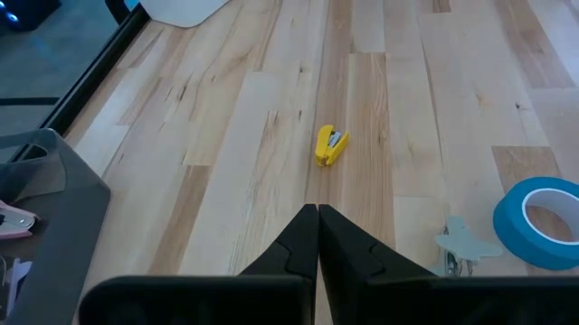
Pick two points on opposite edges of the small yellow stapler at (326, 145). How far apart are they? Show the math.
Physical size ≈ 2.4 cm
Opposite edges: (317, 141), (340, 152)
Size in the image = √((340 − 317)² + (152 − 141)²) = 25 px
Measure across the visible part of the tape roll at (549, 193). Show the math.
Physical size ≈ 6.4 cm
Opposite edges: (536, 177), (536, 265)
Size in the image = 265 − 177 = 88 px
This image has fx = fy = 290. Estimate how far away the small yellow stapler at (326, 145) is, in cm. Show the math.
Distance from the camera = focal length × physical size / size in the image = 290 × 2.4 / 25 = 27.8 cm
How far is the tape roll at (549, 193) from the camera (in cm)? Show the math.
Distance from the camera = focal length × physical size / size in the image = 290 × 6.4 / 88 = 21.1 cm
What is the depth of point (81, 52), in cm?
225.6
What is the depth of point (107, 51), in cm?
45.4
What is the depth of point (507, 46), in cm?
33.5
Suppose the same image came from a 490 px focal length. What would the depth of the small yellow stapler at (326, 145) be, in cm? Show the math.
Distance from the camera = focal length × physical size / size in the image = 490 × 2.4 / 25 = 47.0 cm
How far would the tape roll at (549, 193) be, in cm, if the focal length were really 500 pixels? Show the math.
Distance from the camera = focal length × physical size / size in the image = 500 × 6.4 / 88 = 36.4 cm
